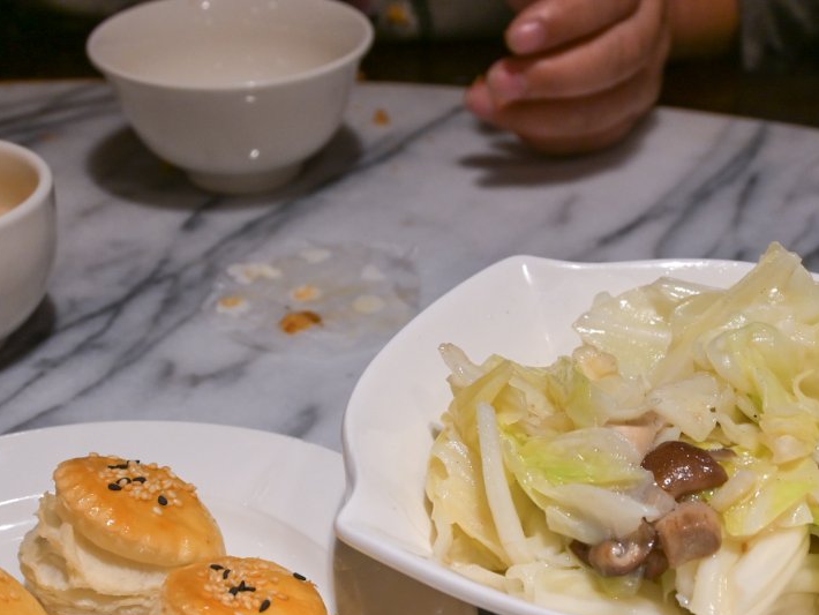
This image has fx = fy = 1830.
How wide do my fingers need to spread to hold the round pastry located at <112, 545>? Give it in inches. About 2.3 in
Along the viewing direction, how far away is the round pastry located at <112, 545>? Give it in inches. About 22.2 in
